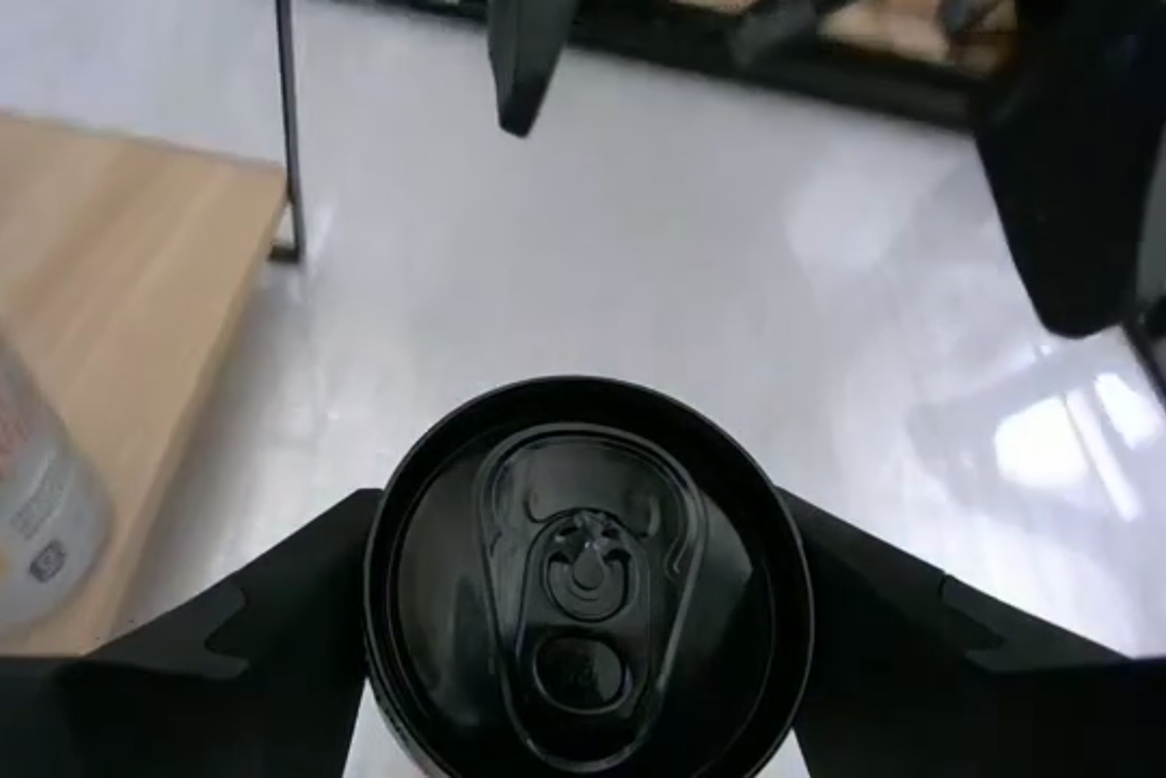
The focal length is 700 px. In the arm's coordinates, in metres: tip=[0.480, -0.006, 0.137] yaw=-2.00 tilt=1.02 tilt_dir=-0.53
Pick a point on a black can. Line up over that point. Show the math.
Black can: pixel (588, 580)
Spot straight below the gripper: (550, 518)
Offset right in the picture ≈ -0.001 m
Offset up in the picture ≈ -0.018 m
Picture right, in the arm's axes = (cos(yaw), sin(yaw)) = (cos(-2.00), sin(-2.00)) = (-0.416, -0.909)
Picture up, in the arm's axes = (-sin(yaw), cos(yaw)) = (0.909, -0.416)
Move = offset right × picture right + offset up × picture up = -0.001 × (-0.416, -0.909) + (-0.018) × (0.909, -0.416) = (-0.016, 0.008) m
Goal = tip + move = (0.480, -0.006) + (-0.016, 0.008) = (0.464, 0.002) m
Distance to move = √((-0.016)² + 0.008²) = 0.018 m
Lined up before moving (within 0.02 m)? 0.018 < 0.02, so yes
